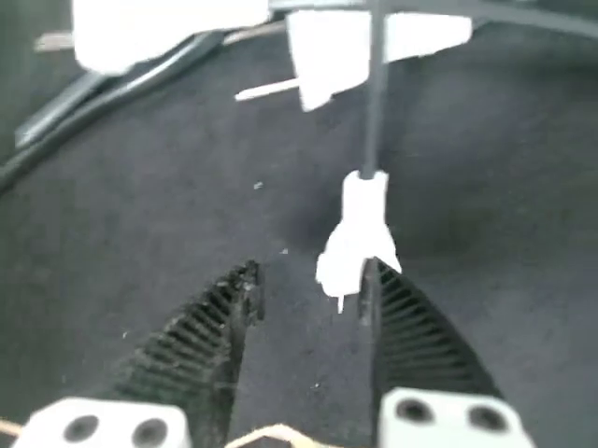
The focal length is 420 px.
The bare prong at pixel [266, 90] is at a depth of 108 millimetres.
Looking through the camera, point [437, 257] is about 131 millimetres away.
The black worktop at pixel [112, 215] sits 129 millimetres from the camera.
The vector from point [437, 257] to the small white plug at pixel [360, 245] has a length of 30 millimetres.
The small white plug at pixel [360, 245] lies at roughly 116 millimetres from the camera.
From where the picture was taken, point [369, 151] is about 106 millimetres away.
